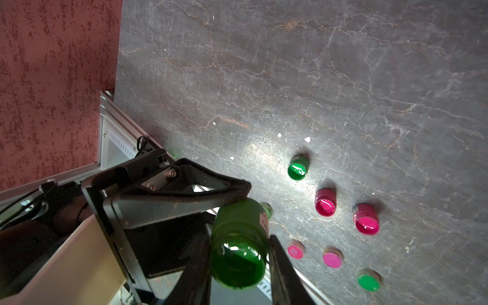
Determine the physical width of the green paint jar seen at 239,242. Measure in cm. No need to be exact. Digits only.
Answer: 3
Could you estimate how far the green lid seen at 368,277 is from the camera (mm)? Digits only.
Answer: 298
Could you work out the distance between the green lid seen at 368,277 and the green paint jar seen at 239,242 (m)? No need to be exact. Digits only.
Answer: 0.35
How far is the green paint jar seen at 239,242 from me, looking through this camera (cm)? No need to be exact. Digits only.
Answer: 8
